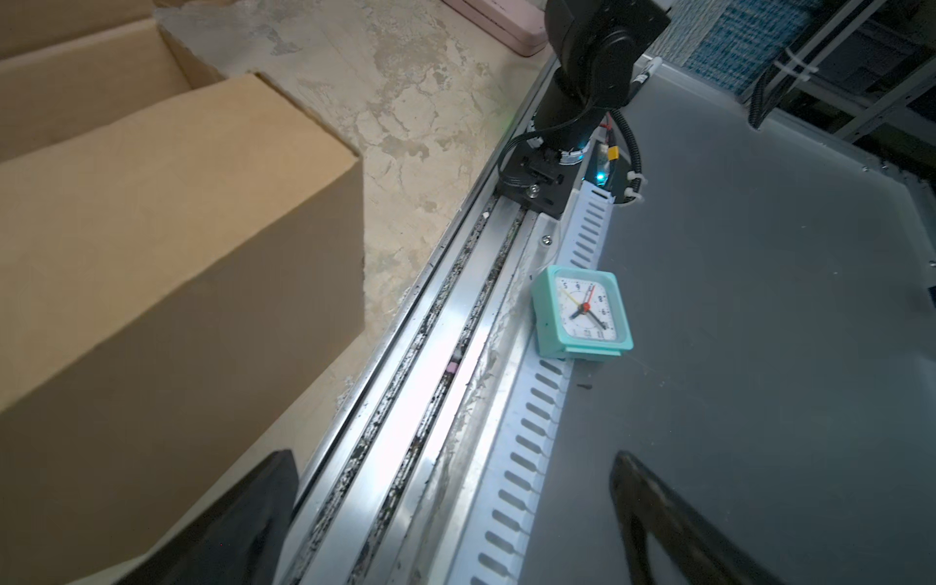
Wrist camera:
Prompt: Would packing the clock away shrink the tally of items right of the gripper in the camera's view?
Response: yes

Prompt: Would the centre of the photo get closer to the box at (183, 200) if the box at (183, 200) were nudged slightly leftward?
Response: no

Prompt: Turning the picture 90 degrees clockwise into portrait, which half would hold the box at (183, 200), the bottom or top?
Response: top

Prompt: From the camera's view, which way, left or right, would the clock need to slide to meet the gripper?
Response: left

